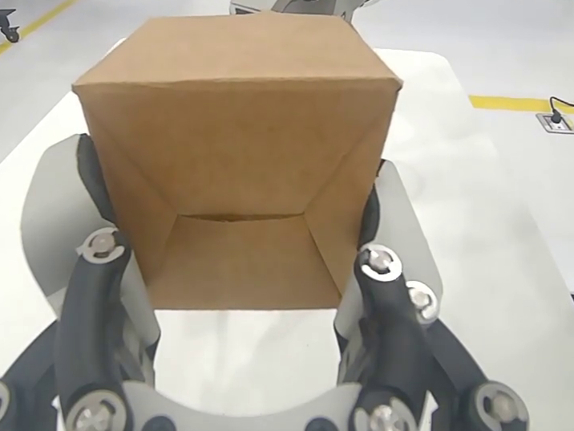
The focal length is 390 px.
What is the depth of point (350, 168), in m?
0.102
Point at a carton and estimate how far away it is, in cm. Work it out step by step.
Location: (235, 123)
Endpoints: (100, 160), (378, 160)
Apparent size = 378 − 100 = 278 px
Physical size ≈ 7.3 cm
Depth = focal length × physical size / apparent size = 390 × 7.3 / 278 = 10.2 cm
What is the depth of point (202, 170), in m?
0.102
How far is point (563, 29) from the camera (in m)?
2.086
